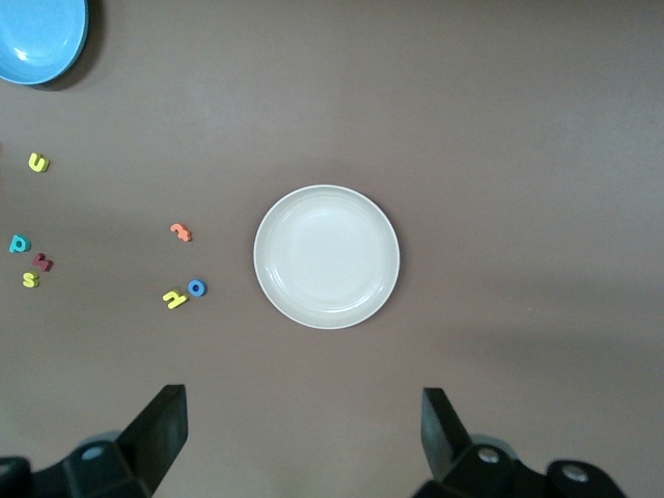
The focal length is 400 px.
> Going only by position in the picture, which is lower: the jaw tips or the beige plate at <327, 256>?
The jaw tips.
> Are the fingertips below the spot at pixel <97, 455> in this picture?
No.
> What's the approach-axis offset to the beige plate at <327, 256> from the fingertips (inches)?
Approximately 15.8 inches.
